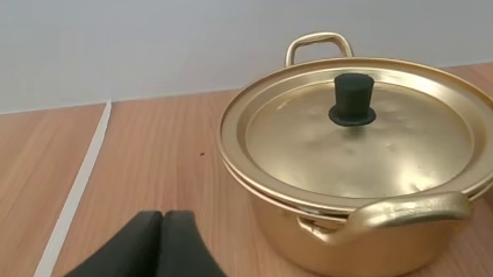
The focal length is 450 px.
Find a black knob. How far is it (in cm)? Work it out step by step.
Position in the image: (352, 111)
Opposite edges: (352, 73), (352, 125)
Apparent size = 125 - 73 = 52 px
Physical size ≈ 3.0 cm
Distance = focal length × physical size / apparent size = 450 × 3.0 / 52 = 26.0 cm
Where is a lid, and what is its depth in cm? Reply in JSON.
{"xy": [329, 139], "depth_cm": 26.4}
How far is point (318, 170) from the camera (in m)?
0.247
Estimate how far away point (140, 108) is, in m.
0.492
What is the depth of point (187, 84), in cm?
49.9
